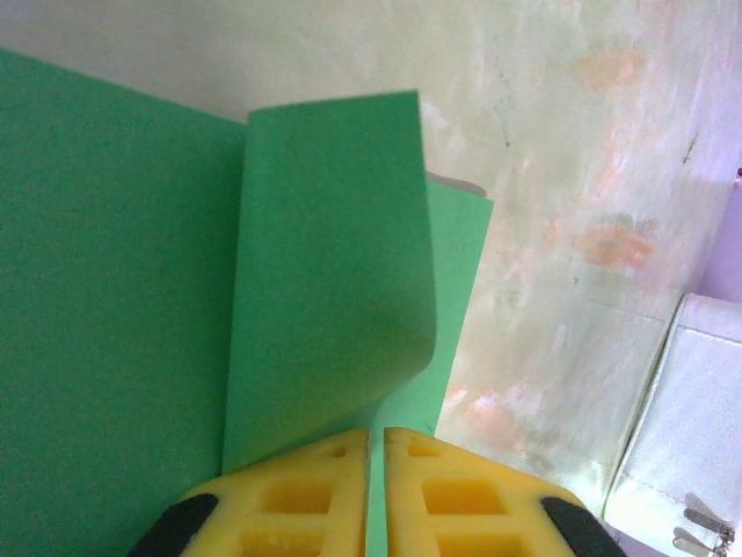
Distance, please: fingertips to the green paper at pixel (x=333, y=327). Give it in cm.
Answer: 3.5 cm
